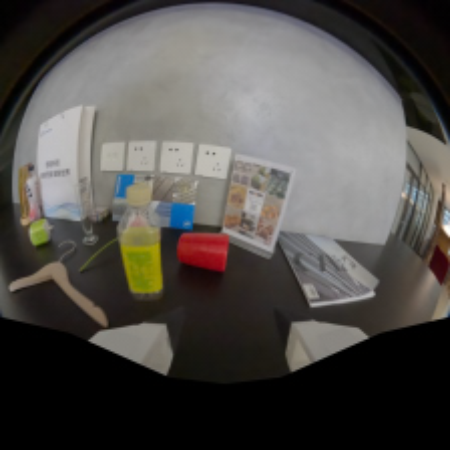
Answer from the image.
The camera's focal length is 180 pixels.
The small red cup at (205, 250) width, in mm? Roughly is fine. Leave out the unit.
60
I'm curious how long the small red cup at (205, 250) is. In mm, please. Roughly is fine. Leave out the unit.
90
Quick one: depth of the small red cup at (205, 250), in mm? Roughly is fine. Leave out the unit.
312
